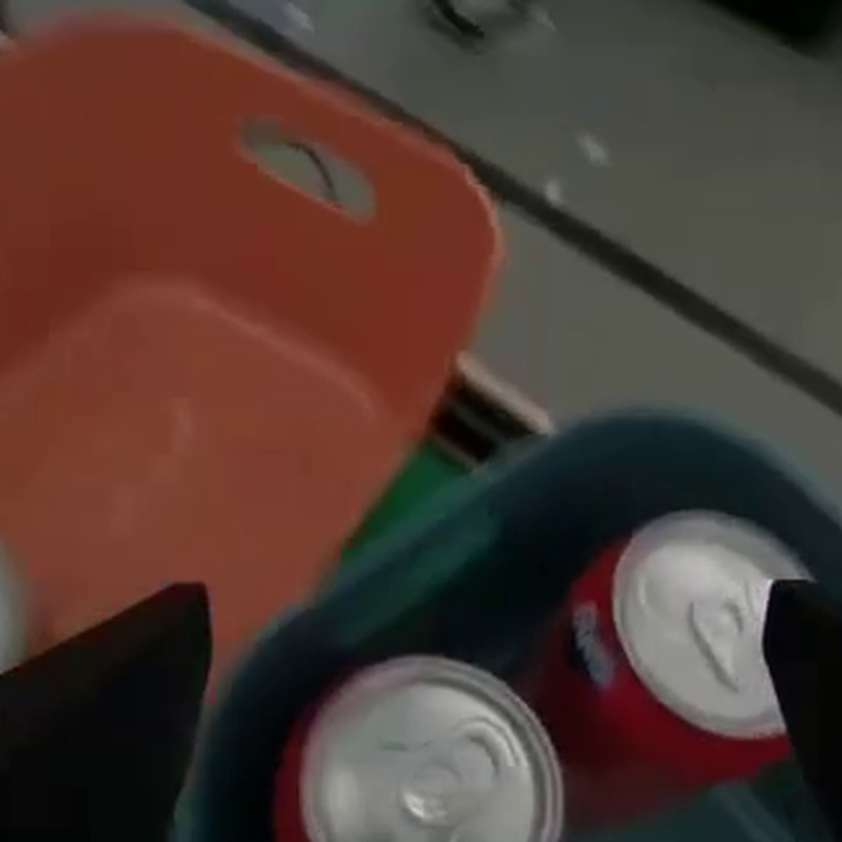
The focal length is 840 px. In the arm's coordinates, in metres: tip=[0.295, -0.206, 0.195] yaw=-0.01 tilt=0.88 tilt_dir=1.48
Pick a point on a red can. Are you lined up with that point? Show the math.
Red can: at (419, 804)
Where the gripper would land if lowered straight down: (406, 744)
Offset right in the image ~ 0.002 m
Offset up in the image ~ -0.013 m
Image right, in the arm's axes = (cos(yaw), sin(yaw)) = (cos(-0.01), sin(-0.01)) = (1.000, -0.010)
Image up, in the arm's axes = (-sin(yaw), cos(yaw)) = (0.010, 1.000)
Move = offset right * image right + offset up * image up = 0.002 * (1.000, -0.010) + (-0.013) * (0.010, 1.000) = (0.002, -0.013) m
Goal = tip + move = (0.295, -0.206) + (0.002, -0.013) = (0.297, -0.219) m
Length of the move = sqrt(0.002**2 + (-0.013)**2) = 0.013 m
Lined up (within 0.02 m)? 0.013 < 0.02, so yes
